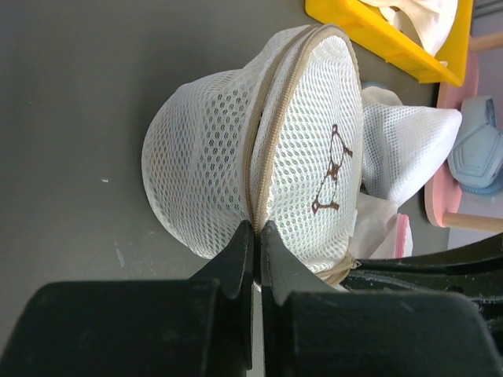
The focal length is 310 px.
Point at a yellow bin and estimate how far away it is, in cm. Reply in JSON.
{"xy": [360, 20], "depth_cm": 31.6}
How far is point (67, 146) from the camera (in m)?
0.204
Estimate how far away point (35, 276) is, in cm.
19.9
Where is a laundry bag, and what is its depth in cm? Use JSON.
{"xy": [257, 143], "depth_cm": 13.5}
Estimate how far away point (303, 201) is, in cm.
17.0
